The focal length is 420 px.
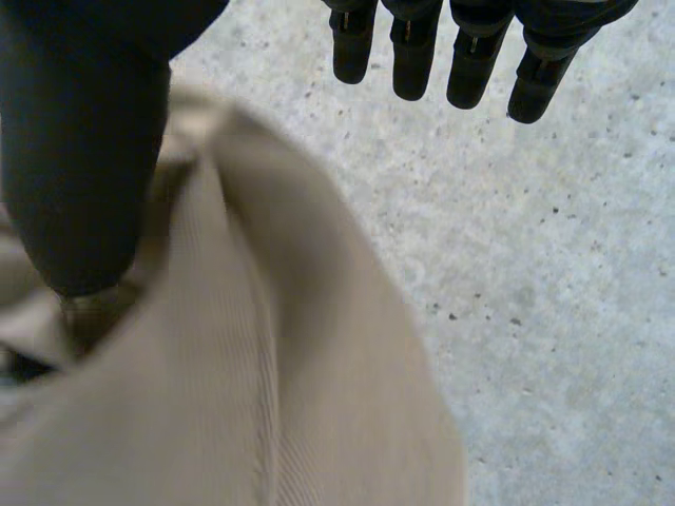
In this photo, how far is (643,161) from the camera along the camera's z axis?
492 mm

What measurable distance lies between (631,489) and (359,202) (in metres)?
0.453

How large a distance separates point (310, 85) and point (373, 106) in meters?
0.091

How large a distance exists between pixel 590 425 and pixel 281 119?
533 mm

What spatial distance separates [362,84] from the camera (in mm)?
546

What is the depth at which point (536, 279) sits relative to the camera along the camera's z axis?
0.497 m

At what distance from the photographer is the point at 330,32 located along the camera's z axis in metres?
0.561

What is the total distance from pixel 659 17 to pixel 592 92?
0.395 feet

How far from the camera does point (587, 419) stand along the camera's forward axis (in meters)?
0.476

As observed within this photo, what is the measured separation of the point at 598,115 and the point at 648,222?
14.2 centimetres

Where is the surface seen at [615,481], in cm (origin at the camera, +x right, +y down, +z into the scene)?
(31.9, 26.3, 46.7)

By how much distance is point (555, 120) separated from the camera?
20.09 inches

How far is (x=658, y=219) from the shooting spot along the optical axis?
48.5cm

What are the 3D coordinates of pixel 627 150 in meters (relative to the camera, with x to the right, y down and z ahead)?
(0.354, -0.120, 0.496)

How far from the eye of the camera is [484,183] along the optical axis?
1.691ft

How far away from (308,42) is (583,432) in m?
0.596

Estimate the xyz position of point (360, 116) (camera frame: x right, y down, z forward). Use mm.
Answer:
(34, -174, 543)

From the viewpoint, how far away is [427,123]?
531mm
